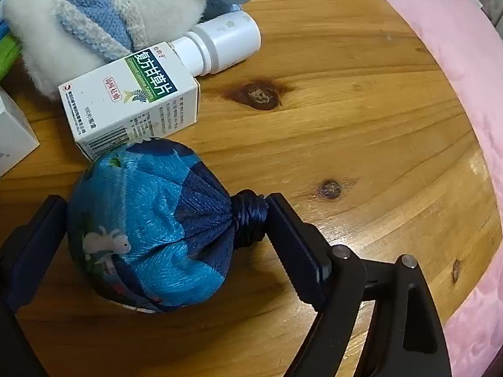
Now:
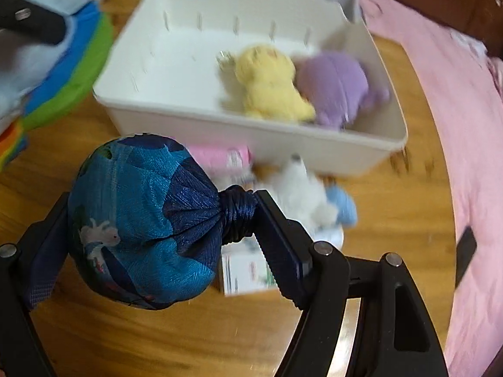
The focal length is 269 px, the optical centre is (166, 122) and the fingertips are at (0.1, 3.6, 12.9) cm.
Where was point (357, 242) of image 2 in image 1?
[287, 47]
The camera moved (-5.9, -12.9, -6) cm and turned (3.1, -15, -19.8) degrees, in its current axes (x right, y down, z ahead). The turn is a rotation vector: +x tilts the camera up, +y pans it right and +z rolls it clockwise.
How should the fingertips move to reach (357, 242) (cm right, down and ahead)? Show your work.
Match in image 1: (287, 47)
Lens distortion: too large to triangulate
Depth by eye ≈ 20.2 cm
Right of the camera ≈ 19.6 cm
Down from the camera ≈ 12.3 cm
From the fingertips = (right, down, depth) - fingertips = (19.6, 12.3, 20.2) - (0.1, 3.6, 12.9) = (19.5, 8.7, 7.3) cm
Between the fingers? no
